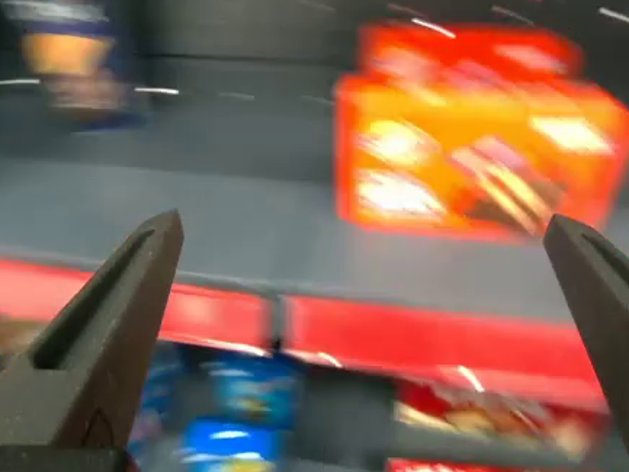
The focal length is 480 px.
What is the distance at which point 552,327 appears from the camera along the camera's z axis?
0.282 meters

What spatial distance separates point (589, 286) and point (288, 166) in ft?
1.133

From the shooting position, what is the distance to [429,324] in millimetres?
295

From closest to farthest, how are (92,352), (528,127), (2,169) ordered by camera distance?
(92,352) → (528,127) → (2,169)

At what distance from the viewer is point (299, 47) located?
1.698 feet

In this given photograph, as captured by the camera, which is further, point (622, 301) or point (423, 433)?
point (423, 433)

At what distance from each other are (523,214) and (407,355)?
0.440 ft

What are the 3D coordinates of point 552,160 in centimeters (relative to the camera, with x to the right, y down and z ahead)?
(16.1, -5.1, 31.3)

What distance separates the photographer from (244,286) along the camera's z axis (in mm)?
319

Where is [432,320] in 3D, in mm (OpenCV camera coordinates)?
(74, 53, 295)

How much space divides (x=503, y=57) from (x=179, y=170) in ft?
0.966

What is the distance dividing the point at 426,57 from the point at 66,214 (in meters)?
0.321

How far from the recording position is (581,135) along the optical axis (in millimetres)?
301

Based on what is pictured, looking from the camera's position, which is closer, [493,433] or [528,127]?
[528,127]

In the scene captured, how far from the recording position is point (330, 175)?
0.415 meters

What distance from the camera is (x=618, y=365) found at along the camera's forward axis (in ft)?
0.294

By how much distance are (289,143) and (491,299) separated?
247mm

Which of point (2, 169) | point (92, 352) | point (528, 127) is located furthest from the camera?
point (2, 169)

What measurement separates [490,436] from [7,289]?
21.17 inches

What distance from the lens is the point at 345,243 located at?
1.140 feet

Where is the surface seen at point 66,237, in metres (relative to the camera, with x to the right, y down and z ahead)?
(-0.185, 0.001, 0.363)

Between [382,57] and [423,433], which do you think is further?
[423,433]

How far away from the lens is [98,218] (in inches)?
14.95
